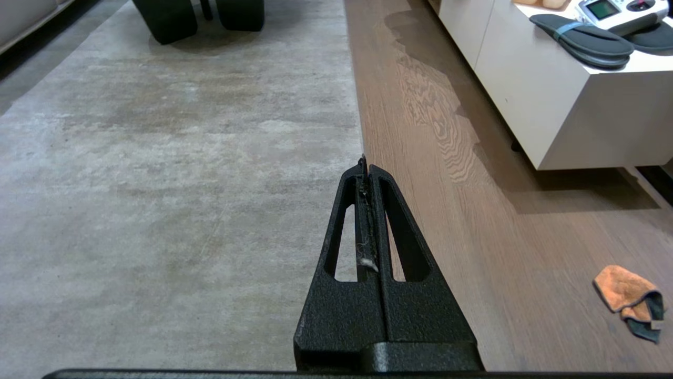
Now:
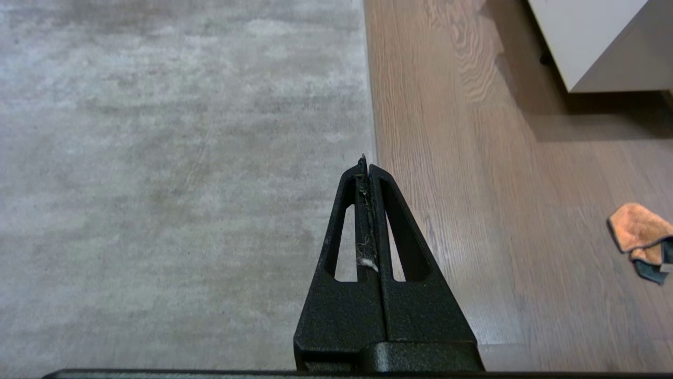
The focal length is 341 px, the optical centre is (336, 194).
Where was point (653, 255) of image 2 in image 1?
[642, 313]
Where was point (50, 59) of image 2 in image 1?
[92, 152]
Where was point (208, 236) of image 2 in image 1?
[218, 302]
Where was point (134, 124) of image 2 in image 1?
[158, 204]
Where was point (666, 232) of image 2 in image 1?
[647, 289]
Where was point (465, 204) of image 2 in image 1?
[457, 269]
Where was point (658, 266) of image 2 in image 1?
[649, 323]
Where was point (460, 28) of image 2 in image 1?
[440, 124]
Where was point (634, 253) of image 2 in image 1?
[624, 312]
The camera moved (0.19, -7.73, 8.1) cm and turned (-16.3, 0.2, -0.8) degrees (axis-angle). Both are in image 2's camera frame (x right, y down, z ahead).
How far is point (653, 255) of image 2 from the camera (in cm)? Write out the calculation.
Same point in image 1: (642, 313)
Lens distortion: small
Without the rotation = (642, 313) rotated by (16.3, -0.2, 0.8) degrees = (622, 215)
Disparity in y = 215 - 255 = -40 px
Pixels from centre = 215 - 194 = 21 px
Depth = (focal length × move down - pixels from centre × move ahead) / disparity = (341 × (-7.73) - 21 × 8.1) / (-40) = (-2635.93 - 170.1) / (-40) = -2806.03 / (-40) = 70.2 cm
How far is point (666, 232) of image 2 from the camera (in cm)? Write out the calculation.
Same point in image 1: (647, 289)
Lens distortion: small
Without the rotation = (647, 289) rotated by (16.3, -0.2, 0.8) degrees = (632, 194)
Disparity in y = 194 - 232 = -38 px
Pixels from centre = 194 - 194 = 0 px
Depth = (focal length × move down - pixels from centre × move ahead) / disparity = (341 × (-7.73) - 0 × 8.1) / (-38) = (-2635.93 - 0) / (-38) = -2635.93 / (-38) = 69.4 cm
